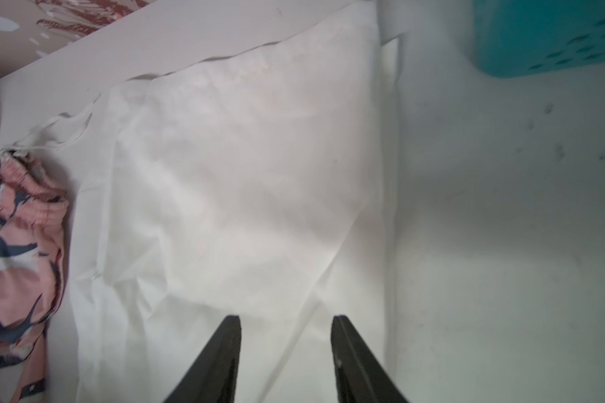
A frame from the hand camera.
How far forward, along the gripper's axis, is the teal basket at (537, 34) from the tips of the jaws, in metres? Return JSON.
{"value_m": 0.07}
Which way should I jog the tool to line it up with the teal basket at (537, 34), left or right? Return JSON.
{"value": "right"}
